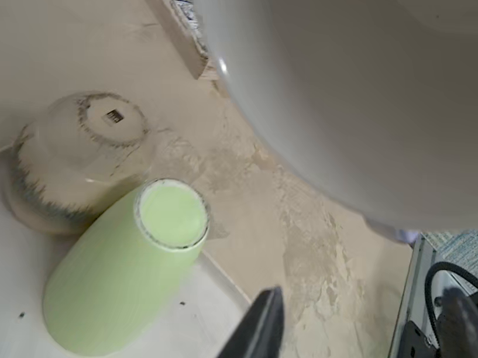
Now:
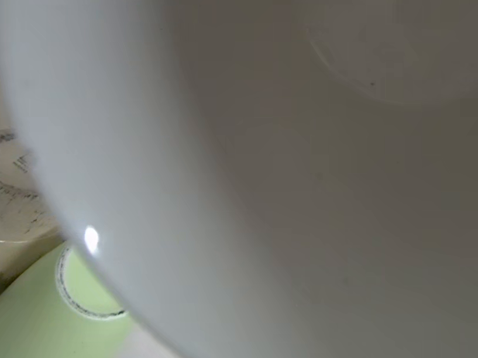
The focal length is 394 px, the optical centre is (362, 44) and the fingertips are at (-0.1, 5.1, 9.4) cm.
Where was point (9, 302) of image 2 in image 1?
[95, 234]
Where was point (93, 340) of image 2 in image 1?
[163, 268]
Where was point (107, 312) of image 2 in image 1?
[179, 245]
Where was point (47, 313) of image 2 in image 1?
[127, 241]
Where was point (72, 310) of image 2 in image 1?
[148, 241]
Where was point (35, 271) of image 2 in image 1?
[116, 208]
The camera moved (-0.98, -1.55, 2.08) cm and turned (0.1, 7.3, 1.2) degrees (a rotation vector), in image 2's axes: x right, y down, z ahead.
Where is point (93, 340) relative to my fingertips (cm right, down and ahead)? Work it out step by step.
In image 1: (163, 268)
Lens distortion: small
Without the rotation = (163, 268) rotated by (-0.1, -7.3, -1.2) degrees = (100, 291)
Shift in y = 291 - 340 = -49 px
Pixels from centre = 291 - 44 = 247 px
Depth = (focal length × move down - pixels from centre × move ahead) / shift = (394 × (-1.55) - 247 × 2.08) / (-49) = (-610.7 - 513.76) / (-49) = -1124.46 / (-49) = 22.9 cm
Right of the camera ≈ -15.7 cm
Down from the camera ≈ 16.2 cm
Offset = (right, down, depth) - fingertips = (-15.7, 16.2, 22.9) - (-0.1, 5.1, 9.4) = (-15.6, 11.1, 13.5) cm
Between the fingers? no
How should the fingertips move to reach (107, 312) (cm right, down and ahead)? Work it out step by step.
In image 1: (179, 245)
Lens distortion: small
Without the rotation = (179, 245) rotated by (-0.1, -7.3, -1.2) degrees = (118, 265)
Shift in y = 265 - 312 = -47 px
Pixels from centre = 265 - 44 = 221 px
Depth = (focal length × move down - pixels from centre × move ahead) / shift = (394 × (-1.55) - 221 × 2.08) / (-47) = (-610.7 - 459.68) / (-47) = -1070.38 / (-47) = 22.8 cm
Right of the camera ≈ -14.7 cm
Down from the camera ≈ 14.6 cm
Offset = (right, down, depth) - fingertips = (-14.7, 14.6, 22.8) - (-0.1, 5.1, 9.4) = (-14.6, 9.5, 13.4) cm
Between the fingers? no
